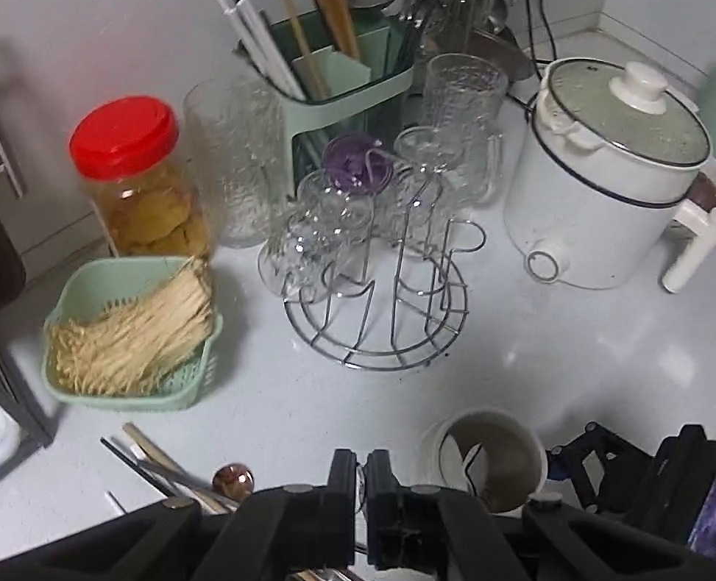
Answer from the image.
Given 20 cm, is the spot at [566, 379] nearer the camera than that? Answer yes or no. No
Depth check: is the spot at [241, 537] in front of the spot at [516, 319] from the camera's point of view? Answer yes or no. Yes
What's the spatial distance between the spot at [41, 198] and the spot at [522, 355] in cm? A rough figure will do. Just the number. 47
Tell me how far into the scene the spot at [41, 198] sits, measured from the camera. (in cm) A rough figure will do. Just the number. 45
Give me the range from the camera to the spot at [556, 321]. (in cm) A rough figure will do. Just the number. 51
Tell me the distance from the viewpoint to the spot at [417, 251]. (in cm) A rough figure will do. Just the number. 54
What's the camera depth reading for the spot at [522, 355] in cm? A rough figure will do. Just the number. 48
